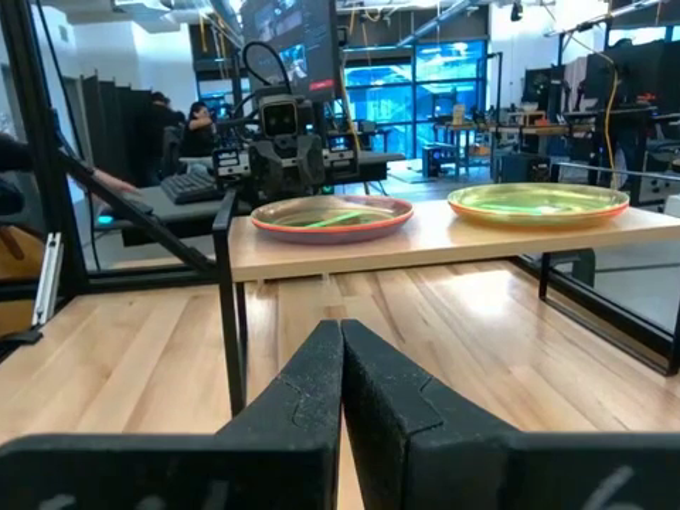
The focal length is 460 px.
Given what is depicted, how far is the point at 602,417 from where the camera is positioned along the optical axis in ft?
1.29

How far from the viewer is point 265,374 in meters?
0.47

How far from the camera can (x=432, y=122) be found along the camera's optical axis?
4.70 metres

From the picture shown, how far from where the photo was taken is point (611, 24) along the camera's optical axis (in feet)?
14.13

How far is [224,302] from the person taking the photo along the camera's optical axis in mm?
355

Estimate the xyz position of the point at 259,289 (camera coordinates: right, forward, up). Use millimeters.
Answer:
(-125, 710, -54)

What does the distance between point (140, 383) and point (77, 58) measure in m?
4.91

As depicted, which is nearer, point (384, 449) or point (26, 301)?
point (384, 449)

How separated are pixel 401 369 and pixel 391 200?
1.383 ft

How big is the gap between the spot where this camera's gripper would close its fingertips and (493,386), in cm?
37.5

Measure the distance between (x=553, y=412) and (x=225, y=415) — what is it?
282 mm

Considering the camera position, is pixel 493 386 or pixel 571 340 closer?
pixel 493 386

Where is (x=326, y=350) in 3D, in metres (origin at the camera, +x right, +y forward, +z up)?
(-0.003, 0.087, -0.018)

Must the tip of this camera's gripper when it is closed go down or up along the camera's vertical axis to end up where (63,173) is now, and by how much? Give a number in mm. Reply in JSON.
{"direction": "up", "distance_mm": 145}

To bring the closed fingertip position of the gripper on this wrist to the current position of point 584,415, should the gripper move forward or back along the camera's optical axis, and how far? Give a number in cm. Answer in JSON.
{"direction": "forward", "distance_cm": 28.6}

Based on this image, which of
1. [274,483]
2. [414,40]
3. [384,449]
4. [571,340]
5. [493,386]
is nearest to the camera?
[274,483]

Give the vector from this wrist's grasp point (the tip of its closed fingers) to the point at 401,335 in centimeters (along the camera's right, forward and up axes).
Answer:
(7.0, 43.6, -7.4)

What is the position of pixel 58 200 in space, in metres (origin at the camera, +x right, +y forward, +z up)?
(-0.436, 0.677, 0.085)

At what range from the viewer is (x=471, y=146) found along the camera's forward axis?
483.9 cm

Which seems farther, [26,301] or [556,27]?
[556,27]

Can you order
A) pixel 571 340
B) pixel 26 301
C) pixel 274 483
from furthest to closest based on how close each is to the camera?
pixel 26 301 → pixel 571 340 → pixel 274 483

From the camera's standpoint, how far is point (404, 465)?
6.2 cm

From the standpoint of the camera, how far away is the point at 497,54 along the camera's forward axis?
4.66 m

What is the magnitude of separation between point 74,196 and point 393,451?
790 mm

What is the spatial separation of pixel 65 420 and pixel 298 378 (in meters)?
0.44

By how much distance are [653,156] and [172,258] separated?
458.7 centimetres

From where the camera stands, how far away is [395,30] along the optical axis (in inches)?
181.54
